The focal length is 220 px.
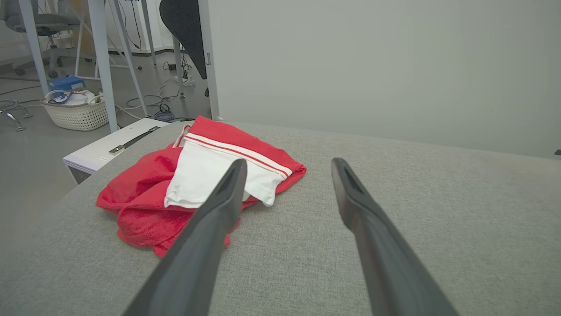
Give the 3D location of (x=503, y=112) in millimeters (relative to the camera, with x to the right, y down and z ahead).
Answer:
(660, -114, 604)

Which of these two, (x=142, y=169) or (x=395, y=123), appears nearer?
(x=142, y=169)

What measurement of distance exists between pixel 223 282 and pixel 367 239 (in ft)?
0.599

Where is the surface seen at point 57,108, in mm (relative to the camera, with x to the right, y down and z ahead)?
(-1168, -222, 1073)

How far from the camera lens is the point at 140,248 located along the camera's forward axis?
0.727ft

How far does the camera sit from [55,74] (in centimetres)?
188.2

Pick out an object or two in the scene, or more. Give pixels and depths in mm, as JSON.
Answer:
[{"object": "white basket", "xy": [79, 111], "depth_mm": 1072}]

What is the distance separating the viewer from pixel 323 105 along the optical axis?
2.249ft

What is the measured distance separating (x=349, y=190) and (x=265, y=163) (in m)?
0.218

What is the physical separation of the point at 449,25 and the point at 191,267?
2.401 ft

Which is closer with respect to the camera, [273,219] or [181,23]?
[273,219]

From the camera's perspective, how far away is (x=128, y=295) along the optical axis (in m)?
0.187

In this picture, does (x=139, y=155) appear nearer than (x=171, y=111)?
Yes

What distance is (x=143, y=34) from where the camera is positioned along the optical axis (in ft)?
7.635

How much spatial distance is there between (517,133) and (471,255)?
0.685 m

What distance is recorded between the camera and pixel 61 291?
0.186 m

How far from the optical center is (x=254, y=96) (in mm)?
709

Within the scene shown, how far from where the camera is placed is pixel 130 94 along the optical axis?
1611 mm
